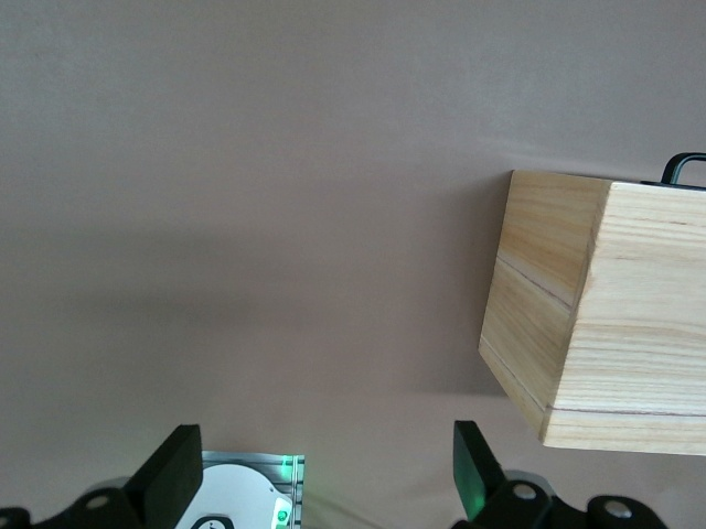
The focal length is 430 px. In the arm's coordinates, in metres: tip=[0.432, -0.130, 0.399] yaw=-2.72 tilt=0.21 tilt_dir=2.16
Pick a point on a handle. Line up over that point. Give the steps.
Handle: at (675, 164)
Spot straight below the gripper: (336, 224)
Offset right in the picture ≈ 0.314 m
Offset up in the picture ≈ 0.079 m
Picture right, in the arm's axes = (cos(yaw), sin(yaw)) = (cos(-2.72), sin(-2.72)) = (-0.912, -0.409)
Picture up, in the arm's axes = (-sin(yaw), cos(yaw)) = (0.409, -0.912)
Move = offset right × picture right + offset up × picture up = 0.314 × (-0.912, -0.409) + 0.079 × (0.409, -0.912) = (-0.254, -0.200) m
Target = tip + move = (0.432, -0.130) + (-0.254, -0.200) = (0.178, -0.330) m
Distance to move = √((-0.254)² + (-0.200)²) = 0.323 m
Lined up before moving (within 0.02 m)? 0.323 ≥ 0.02, so no
